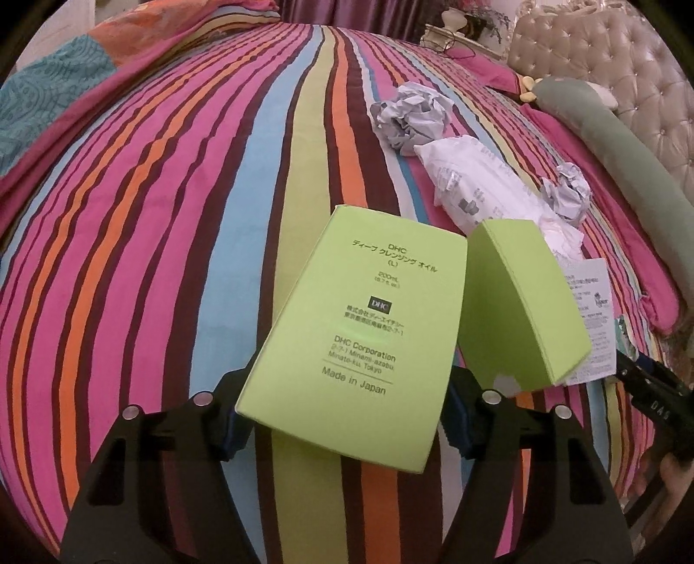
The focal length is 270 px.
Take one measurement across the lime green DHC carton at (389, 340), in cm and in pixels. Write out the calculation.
True span ≈ 5.8 cm
Edge pixels: (283, 308), (452, 360)
Apparent span = √((452 - 283)² + (360 - 308)²) = 177 px
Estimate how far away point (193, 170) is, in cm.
16.6
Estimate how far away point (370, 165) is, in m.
0.201
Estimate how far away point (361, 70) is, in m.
0.348
